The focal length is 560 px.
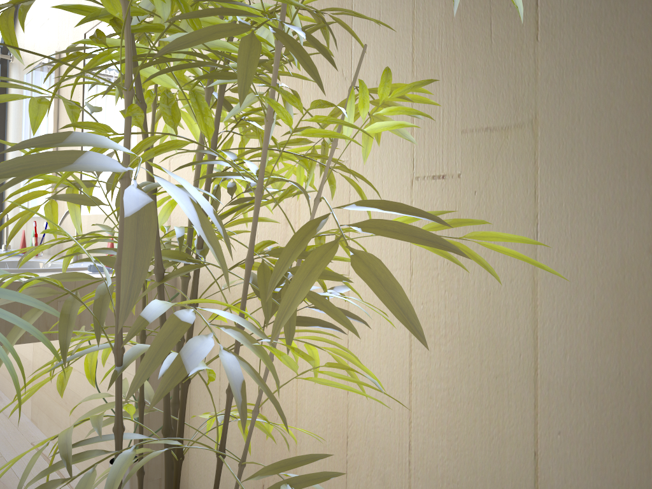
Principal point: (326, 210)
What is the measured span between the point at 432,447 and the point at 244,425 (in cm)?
72

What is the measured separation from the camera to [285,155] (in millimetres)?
875

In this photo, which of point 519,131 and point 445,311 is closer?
point 519,131

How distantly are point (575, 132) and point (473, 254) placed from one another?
1.08 ft

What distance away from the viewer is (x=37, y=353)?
2.64 metres

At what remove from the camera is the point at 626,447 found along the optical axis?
2.66ft

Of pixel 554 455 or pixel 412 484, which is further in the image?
pixel 412 484

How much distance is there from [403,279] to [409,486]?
15.9 inches

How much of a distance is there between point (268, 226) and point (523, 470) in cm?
84

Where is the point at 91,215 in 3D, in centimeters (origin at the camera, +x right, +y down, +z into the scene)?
(-105, 2, 253)

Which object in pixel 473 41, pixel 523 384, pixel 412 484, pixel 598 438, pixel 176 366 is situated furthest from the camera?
pixel 412 484

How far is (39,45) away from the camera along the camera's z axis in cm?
328

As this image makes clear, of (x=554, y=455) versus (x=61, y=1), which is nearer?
(x=554, y=455)

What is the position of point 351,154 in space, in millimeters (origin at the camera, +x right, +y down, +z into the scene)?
(58, -126, 1262)

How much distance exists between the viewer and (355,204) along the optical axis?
0.56 m

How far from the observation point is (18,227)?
34.9 inches

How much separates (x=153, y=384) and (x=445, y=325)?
3.78 feet

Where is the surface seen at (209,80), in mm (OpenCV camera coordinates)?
(-163, -181, 784)

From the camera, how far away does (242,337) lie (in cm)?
55

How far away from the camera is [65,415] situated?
229 cm

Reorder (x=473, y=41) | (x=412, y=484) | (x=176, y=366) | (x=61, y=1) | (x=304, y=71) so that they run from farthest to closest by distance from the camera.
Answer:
1. (x=61, y=1)
2. (x=304, y=71)
3. (x=412, y=484)
4. (x=473, y=41)
5. (x=176, y=366)

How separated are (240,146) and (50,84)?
2.57 m

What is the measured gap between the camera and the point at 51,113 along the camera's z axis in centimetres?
297
